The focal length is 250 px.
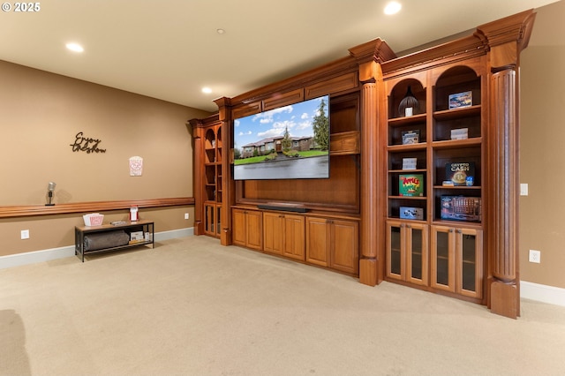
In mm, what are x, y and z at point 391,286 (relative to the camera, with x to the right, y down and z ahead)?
(1243, 1122, 2900)

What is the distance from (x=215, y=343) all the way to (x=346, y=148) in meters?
2.53

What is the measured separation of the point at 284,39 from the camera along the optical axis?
119 inches

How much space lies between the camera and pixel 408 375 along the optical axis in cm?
156

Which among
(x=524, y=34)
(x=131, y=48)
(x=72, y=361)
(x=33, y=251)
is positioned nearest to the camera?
(x=72, y=361)

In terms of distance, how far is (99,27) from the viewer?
277 centimetres

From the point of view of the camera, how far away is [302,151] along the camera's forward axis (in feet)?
11.9

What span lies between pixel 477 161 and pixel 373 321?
6.52ft

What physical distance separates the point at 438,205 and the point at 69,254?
17.8 ft

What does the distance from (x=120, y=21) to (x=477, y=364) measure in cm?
427

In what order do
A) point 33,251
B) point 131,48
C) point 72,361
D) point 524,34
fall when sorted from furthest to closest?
1. point 33,251
2. point 131,48
3. point 524,34
4. point 72,361

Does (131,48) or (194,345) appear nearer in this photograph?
(194,345)

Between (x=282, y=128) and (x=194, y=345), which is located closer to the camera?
(x=194, y=345)

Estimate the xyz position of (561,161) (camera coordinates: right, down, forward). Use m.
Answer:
(2.69, -0.26, 2.45)

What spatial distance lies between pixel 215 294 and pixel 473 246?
2.66m

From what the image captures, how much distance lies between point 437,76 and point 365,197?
148 cm

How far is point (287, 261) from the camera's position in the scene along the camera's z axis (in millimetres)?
3844

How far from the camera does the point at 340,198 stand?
12.0ft

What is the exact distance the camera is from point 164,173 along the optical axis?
17.5 feet

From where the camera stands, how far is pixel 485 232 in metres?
2.45

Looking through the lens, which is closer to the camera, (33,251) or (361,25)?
(361,25)

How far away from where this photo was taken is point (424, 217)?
2887 millimetres

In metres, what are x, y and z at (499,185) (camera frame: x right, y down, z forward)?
(1.94, -0.02, 2.28)
